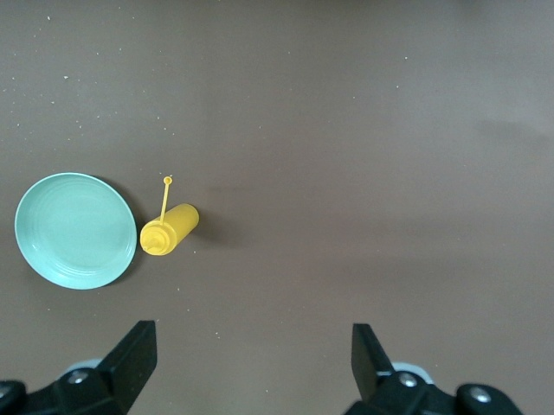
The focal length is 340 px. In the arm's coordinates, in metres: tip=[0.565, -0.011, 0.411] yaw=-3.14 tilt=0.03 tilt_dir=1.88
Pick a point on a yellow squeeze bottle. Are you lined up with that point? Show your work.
Yellow squeeze bottle: at (162, 233)
Going straight down, the gripper lands at: (268, 209)
Offset right in the picture ≈ -0.134 m
Offset up in the picture ≈ -0.008 m
Picture right, in the arm's axes = (cos(yaw), sin(yaw)) = (cos(-3.14), sin(-3.14)) = (-1.000, -0.002)
Picture up, in the arm's axes = (-sin(yaw), cos(yaw)) = (0.002, -1.000)
Move = offset right × picture right + offset up × picture up = -0.134 × (-1.000, -0.002) + (-0.008) × (0.002, -1.000) = (0.134, 0.008) m
Goal = tip + move = (0.565, -0.011) + (0.134, 0.008) = (0.699, -0.003) m
Length of the move = √(0.134² + 0.008²) = 0.134 m
Lined up (within 0.02 m)? 0.134 ≥ 0.02, so no
